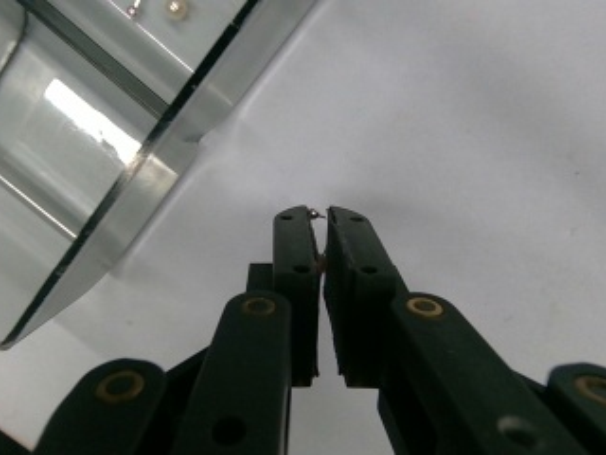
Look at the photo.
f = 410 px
farther from viewpoint the surface at (76, 241) vs the surface at (281, 54)	the surface at (281, 54)
the surface at (108, 353) vs the surface at (527, 90) nearer	the surface at (527, 90)
the surface at (205, 226) z distance from camera	5 in
the surface at (281, 54)–the surface at (148, 325) distance	4 in
camera depth of the surface at (148, 325)	5 in
direct distance the surface at (205, 226)–the surface at (108, 353)	2 in
range to the surface at (478, 190)	5 in
